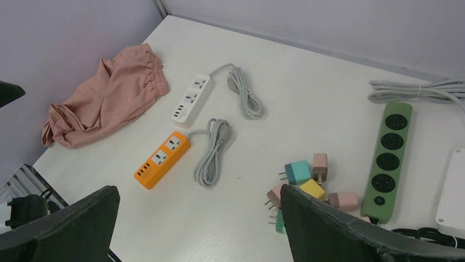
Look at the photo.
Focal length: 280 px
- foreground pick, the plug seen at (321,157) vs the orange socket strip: The plug.
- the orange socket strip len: 15.7 cm.
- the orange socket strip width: 5.6 cm.
